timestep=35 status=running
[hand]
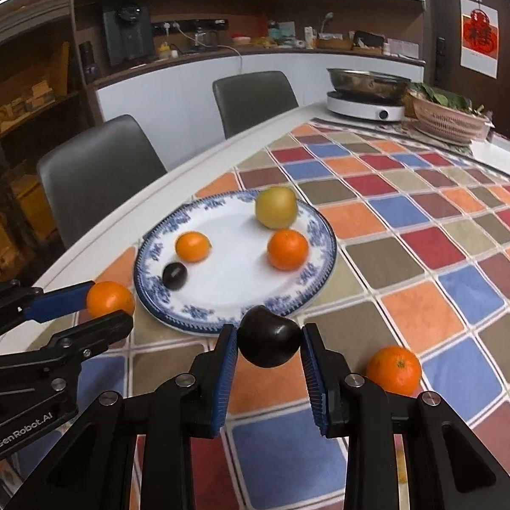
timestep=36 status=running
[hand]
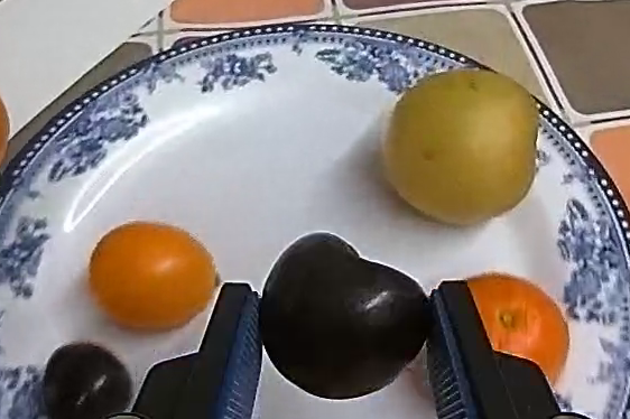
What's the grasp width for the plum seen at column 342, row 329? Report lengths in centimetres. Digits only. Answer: 2.9
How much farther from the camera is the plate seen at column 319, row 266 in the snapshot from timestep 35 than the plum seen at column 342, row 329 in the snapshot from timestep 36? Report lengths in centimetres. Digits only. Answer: 13.3
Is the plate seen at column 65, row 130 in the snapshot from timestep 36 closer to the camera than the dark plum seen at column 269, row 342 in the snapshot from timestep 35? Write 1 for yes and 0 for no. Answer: 0
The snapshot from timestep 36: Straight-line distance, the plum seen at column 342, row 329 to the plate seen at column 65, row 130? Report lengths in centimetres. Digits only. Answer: 16.6
